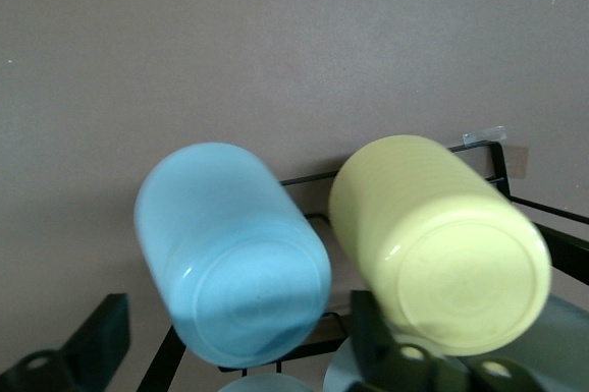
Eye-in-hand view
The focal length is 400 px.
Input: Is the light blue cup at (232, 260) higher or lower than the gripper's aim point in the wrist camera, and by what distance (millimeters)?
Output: It's 29 millimeters up.
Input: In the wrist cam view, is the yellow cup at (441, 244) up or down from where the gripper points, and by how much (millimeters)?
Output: Move 35 millimeters up.
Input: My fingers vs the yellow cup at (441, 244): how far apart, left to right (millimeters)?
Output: Approximately 67 millimeters to the right.
